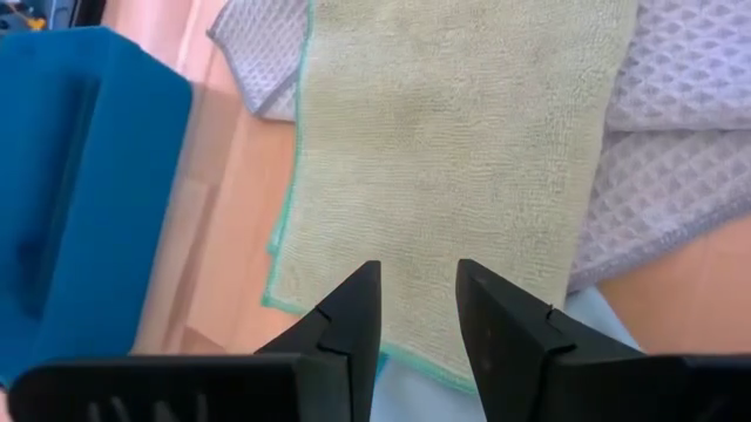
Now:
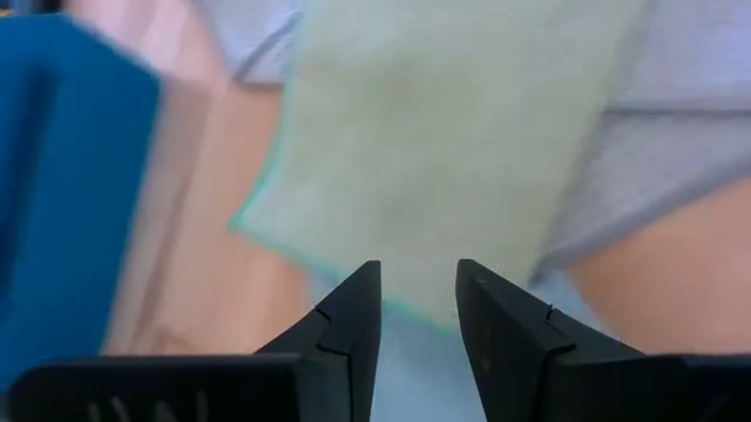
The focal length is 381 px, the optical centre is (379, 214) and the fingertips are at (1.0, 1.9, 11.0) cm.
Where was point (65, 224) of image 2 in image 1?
[102, 227]
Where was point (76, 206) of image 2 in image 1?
[113, 210]
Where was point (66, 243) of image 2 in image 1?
[102, 246]
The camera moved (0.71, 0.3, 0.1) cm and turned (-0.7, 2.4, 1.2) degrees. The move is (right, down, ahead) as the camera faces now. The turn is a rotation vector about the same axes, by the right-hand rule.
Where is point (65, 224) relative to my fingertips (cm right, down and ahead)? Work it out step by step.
Same point in image 1: (102, 227)
Lens distortion: small
With the camera's turn undone = (102, 227) rotated by (0.7, -2.4, -1.2) degrees = (77, 229)
Disparity in x = 77 - 65 = 12 px
Pixels from centre = 77 - 379 = -302 px
Depth = (focal length * move right - pixels from centre * move ahead) / disparity = (381 * 0.71 - (-302) * 0.1) / 12 = (270.51 - (-30.2)) / 12 = 300.71 / 12 = 25.1 cm
Right of the camera ~ -21.0 cm
Down from the camera ~ 0.6 cm
From the fingertips = (right, down, depth) - fingertips = (-21.0, 0.6, 25.1) - (1.0, 1.9, 11.0) = (-22.0, -1.3, 14.1) cm
Between the fingers? no
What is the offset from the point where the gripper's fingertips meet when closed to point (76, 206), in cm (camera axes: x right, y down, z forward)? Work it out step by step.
Same point in image 1: (113, 210)
Lens distortion: small
With the camera's turn undone = (113, 210) rotated by (0.7, -2.4, -1.2) degrees = (88, 211)
Disparity in x = 88 - 76 = 12 px
Pixels from centre = 88 - 379 = -291 px
Depth = (focal length * move right - pixels from centre * move ahead) / disparity = (381 * 0.71 - (-291) * 0.1) / 12 = (270.51 - (-29.1)) / 12 = 299.61 / 12 = 25.0 cm
Right of the camera ~ -20.1 cm
Down from the camera ~ -0.5 cm
From the fingertips = (right, down, depth) - fingertips = (-20.1, -0.5, 25.0) - (1.0, 1.9, 11.0) = (-21.1, -2.4, 14.0) cm
Between the fingers? no
